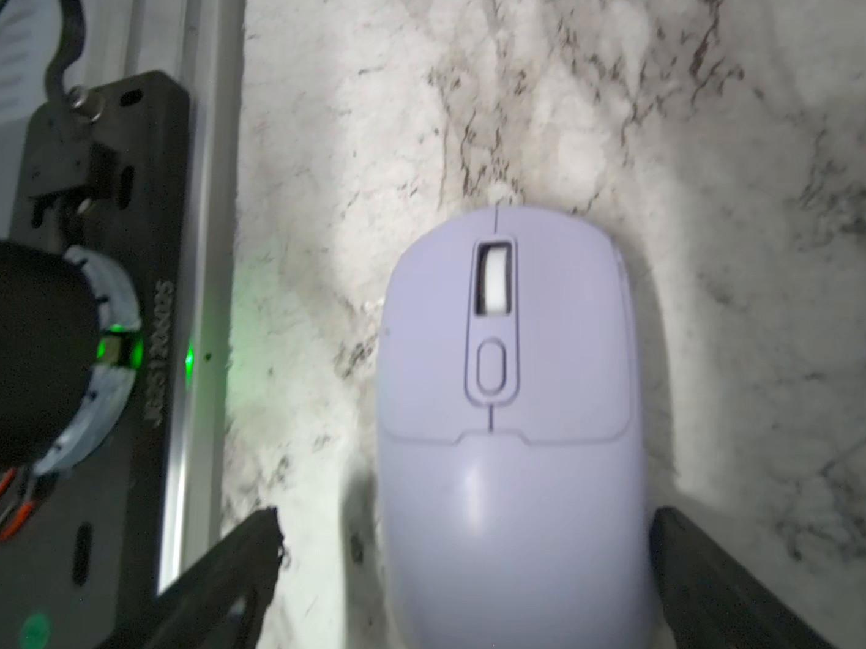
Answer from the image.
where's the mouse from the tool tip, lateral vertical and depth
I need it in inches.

right 0.2 inches, then up 1.3 inches, then forward 0.0 inches

